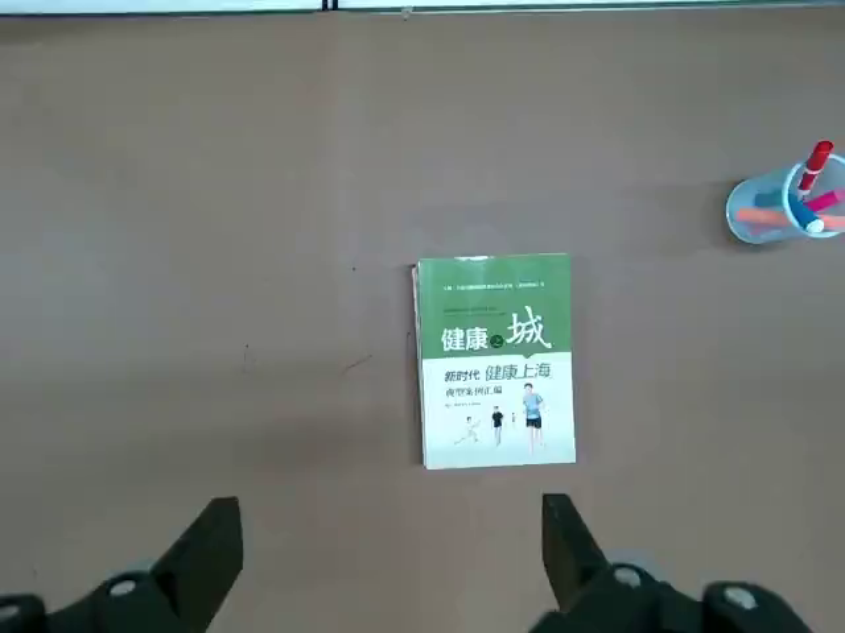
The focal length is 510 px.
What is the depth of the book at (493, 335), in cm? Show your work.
Physical size ≈ 23.7 cm
Edge pixels: (490, 256), (500, 465)
Size in the image = √((500 - 490)² + (465 - 256)²) = 209 px
Distance from the camera = focal length × physical size / size in the image = 510 × 23.7 / 209 = 57.8 cm
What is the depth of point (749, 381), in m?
0.645
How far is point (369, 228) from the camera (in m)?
0.611
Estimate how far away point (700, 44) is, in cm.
62.8
